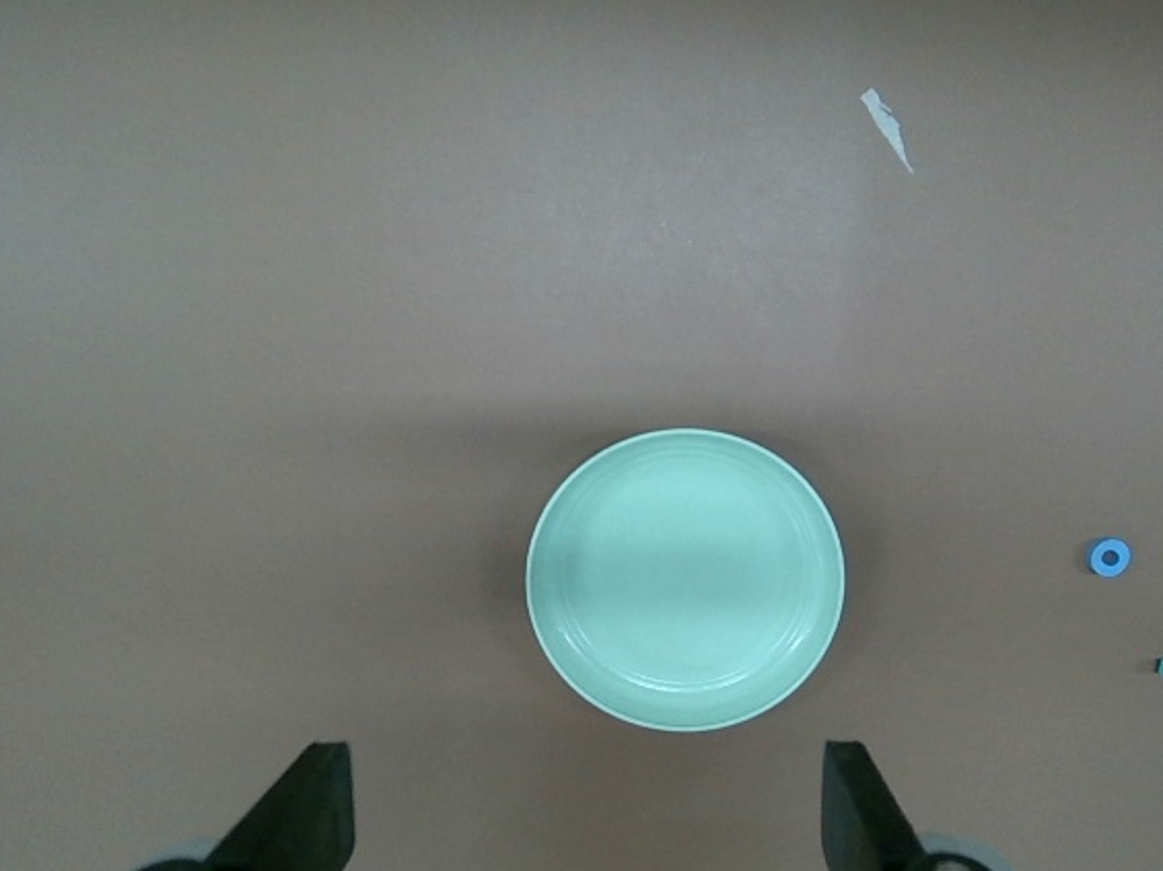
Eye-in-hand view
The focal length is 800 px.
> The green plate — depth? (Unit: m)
approximately 0.520 m
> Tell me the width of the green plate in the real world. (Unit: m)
approximately 0.199 m
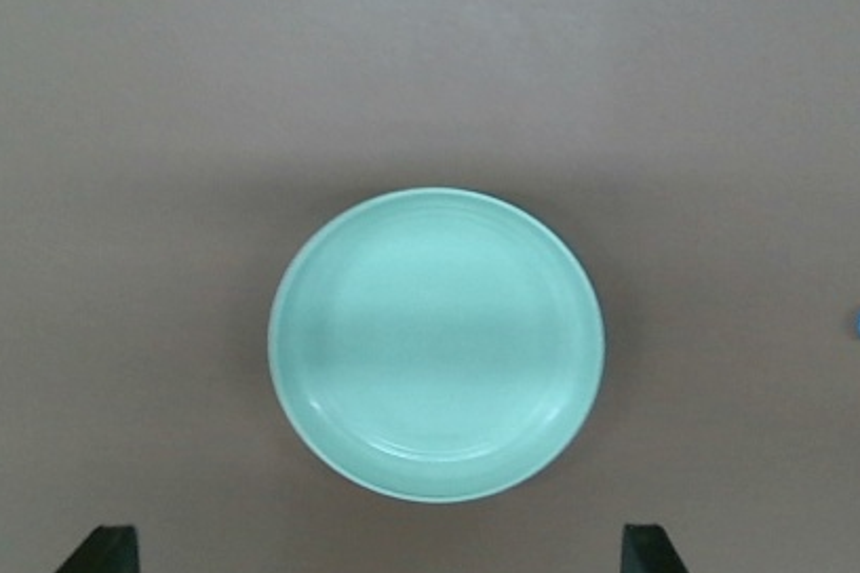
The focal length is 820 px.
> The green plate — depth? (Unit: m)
approximately 0.512 m
